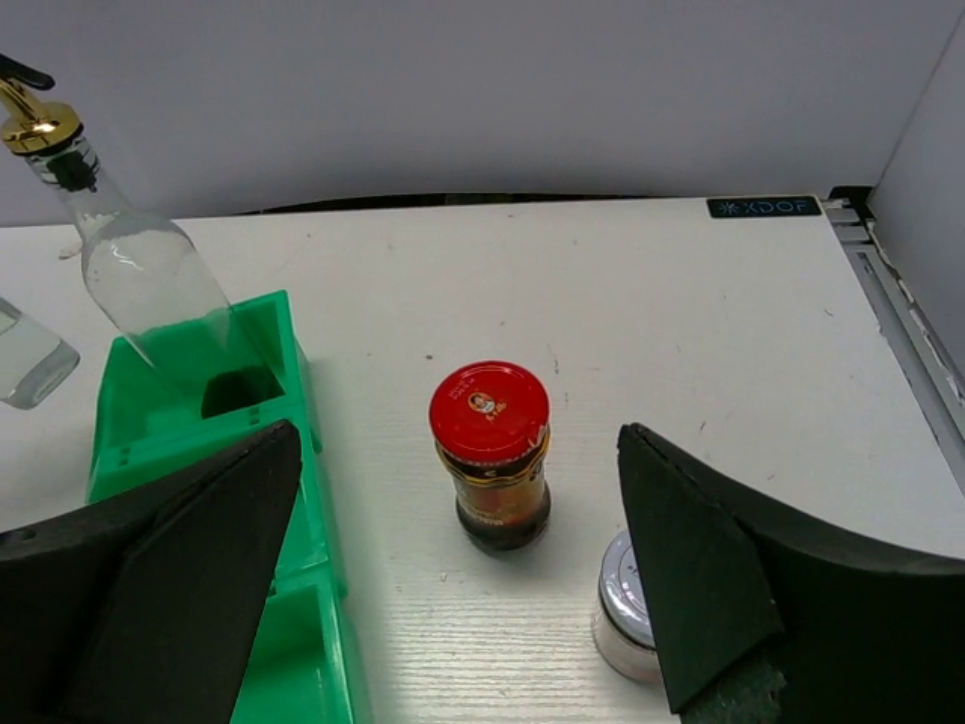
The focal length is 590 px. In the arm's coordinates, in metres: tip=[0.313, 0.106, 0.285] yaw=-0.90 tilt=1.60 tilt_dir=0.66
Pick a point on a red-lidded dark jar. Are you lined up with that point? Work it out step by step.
Red-lidded dark jar: at (493, 454)
Where the gripper would land if lowered vertically: (524, 690)
Gap right in the picture ≈ -0.004 m
Gap up in the picture ≈ 0.082 m
Picture right, in the arm's axes = (cos(yaw), sin(yaw)) = (cos(-0.90), sin(-0.90)) = (0.622, -0.783)
Picture up, in the arm's axes = (-sin(yaw), cos(yaw)) = (0.783, 0.622)
Move = gap right × picture right + gap up × picture up = -0.004 × (0.622, -0.783) + 0.082 × (0.783, 0.622) = (0.062, 0.054) m
Goal = tip + move = (0.313, 0.106) + (0.062, 0.054) = (0.375, 0.160) m
Length of the move = √(0.062² + 0.054²) = 0.082 m
Lined up (within 0.02 m)? 0.082 ≥ 0.02, so no
